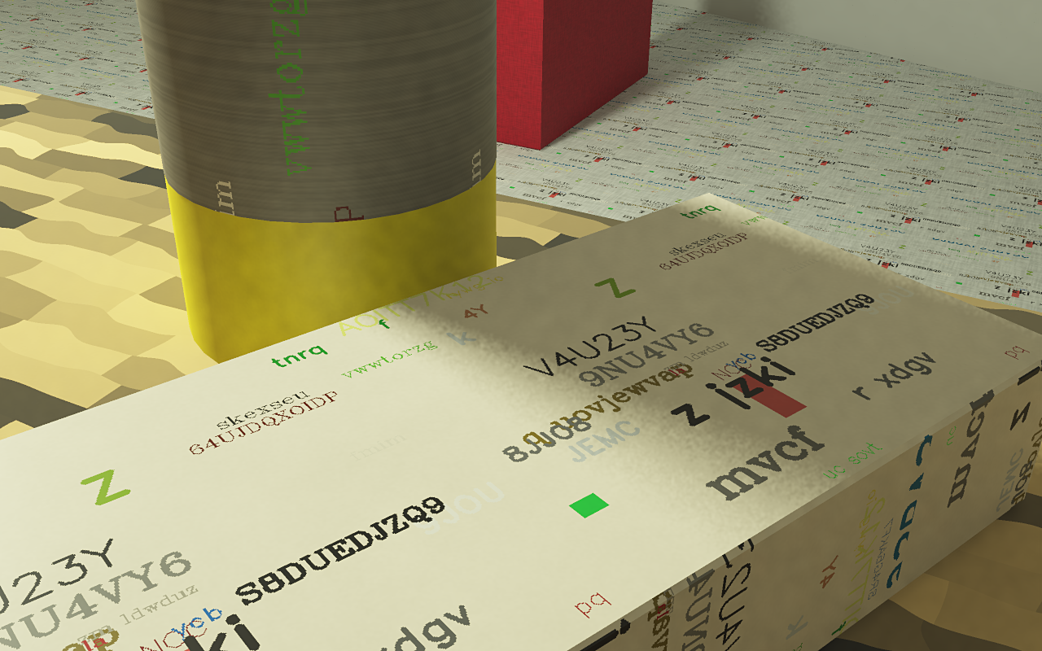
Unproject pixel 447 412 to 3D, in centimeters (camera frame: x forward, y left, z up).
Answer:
(17.4, 1.2, -1.4)

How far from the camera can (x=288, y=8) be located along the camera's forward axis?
20.2 cm

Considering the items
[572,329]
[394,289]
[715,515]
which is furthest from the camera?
[394,289]

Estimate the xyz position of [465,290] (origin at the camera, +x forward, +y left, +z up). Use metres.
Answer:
(0.209, 0.011, 0.007)

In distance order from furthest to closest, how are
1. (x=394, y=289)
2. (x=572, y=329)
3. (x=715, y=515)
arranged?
(x=394, y=289) → (x=572, y=329) → (x=715, y=515)

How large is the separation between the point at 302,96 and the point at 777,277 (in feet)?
0.32

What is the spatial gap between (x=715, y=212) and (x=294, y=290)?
93 mm

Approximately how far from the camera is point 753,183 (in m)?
2.04

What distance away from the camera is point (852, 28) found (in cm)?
281.1

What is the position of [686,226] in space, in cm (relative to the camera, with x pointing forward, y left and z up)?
(23.5, -3.5, 2.1)

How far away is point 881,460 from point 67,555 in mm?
116

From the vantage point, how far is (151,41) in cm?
22.0

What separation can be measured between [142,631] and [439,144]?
0.404 ft

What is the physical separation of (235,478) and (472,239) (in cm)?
10.2

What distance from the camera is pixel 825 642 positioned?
0.583 ft

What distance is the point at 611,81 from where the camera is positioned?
2418 mm

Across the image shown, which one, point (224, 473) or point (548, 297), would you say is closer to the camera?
point (224, 473)

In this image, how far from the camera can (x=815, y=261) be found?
22.1 cm

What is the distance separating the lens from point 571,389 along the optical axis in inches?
7.08

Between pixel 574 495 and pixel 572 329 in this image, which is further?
pixel 572 329

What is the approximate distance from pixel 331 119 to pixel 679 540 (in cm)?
11.1

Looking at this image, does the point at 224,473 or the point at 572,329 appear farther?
the point at 572,329

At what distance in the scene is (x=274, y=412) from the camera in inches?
6.81
